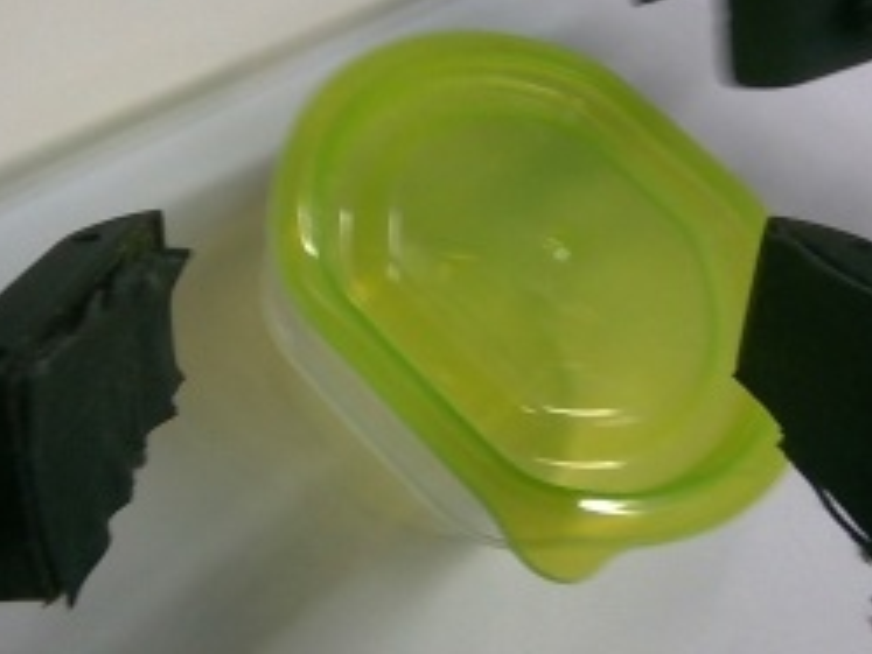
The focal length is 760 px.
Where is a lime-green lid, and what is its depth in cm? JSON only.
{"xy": [516, 232], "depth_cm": 14.6}
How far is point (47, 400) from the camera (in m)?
0.067
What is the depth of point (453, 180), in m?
0.147
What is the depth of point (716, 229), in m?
0.153
